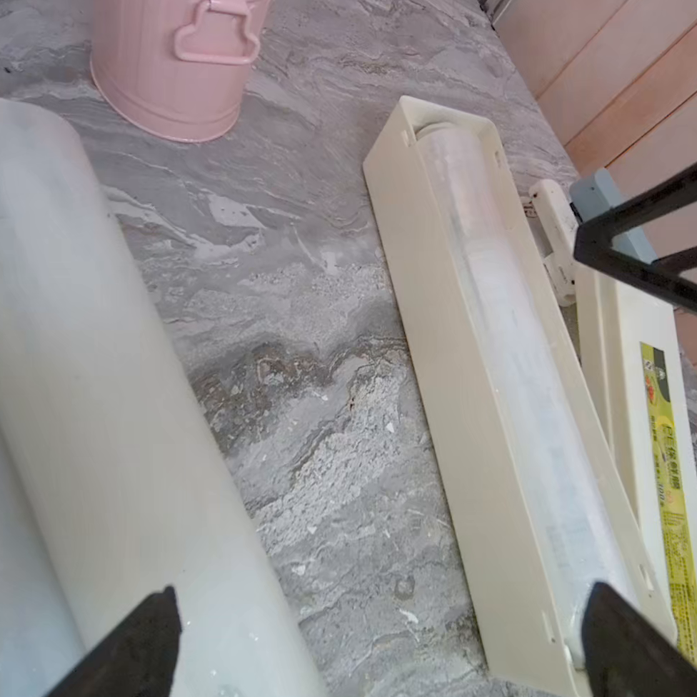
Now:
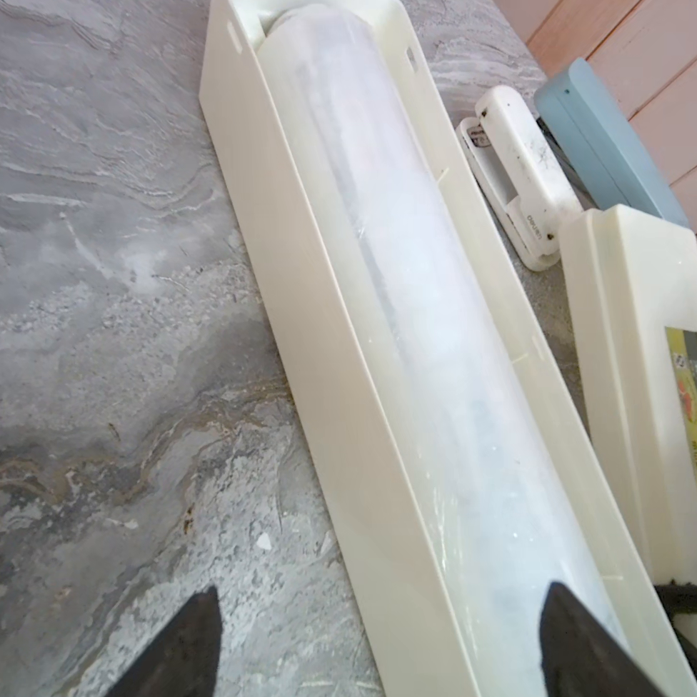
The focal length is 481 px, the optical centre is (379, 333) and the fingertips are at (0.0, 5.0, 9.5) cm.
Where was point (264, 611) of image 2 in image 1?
[389, 464]
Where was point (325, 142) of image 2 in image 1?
[451, 202]
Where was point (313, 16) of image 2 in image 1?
[445, 130]
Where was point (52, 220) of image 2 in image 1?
[287, 225]
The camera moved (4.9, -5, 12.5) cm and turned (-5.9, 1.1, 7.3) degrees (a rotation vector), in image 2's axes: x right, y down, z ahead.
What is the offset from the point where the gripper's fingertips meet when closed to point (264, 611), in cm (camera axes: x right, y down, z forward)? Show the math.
Same point in image 1: (389, 464)
Lens distortion: small
With the camera's turn undone = (389, 464) rotated by (5.9, -1.1, -7.3) degrees = (393, 410)
Shift in y = 410 - 611 = -201 px
Pixels from centre = 410 - 333 = 77 px
Depth = (focal length × move down - pixels from centre × move ahead) / shift = (481 × (-5) - 77 × 12.5) / (-201) = (-2405 - 962.5) / (-201) = -3367.5 / (-201) = 16.8 cm
Right of the camera ≈ -4.0 cm
Down from the camera ≈ 9.1 cm
From the fingertips = (right, down, depth) - fingertips = (-4.0, 9.1, 16.8) - (0.0, 5.0, 9.5) = (-4.0, 4.1, 7.3) cm
Between the fingers? no
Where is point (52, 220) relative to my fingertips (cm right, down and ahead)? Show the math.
Same point in image 1: (287, 225)
Lens distortion: small
With the camera's turn undone = (287, 225) rotated by (5.9, -1.1, -7.3) degrees = (258, 185)
Shift in x = 258 - 52 = 206 px
Pixels from centre = 258 - 379 = -121 px
Depth = (focal length × move right - pixels from centre × move ahead) / shift = (481 × 4.9 - (-121) × 12.5) / 206 = (2356.9 - (-1512.5)) / 206 = 3869.4 / 206 = 18.8 cm
Right of the camera ≈ -12.8 cm
Down from the camera ≈ -4.2 cm
From the fingertips = (right, down, depth) - fingertips = (-12.8, -4.2, 18.8) - (0.0, 5.0, 9.5) = (-12.8, -9.2, 9.3) cm
Between the fingers? no
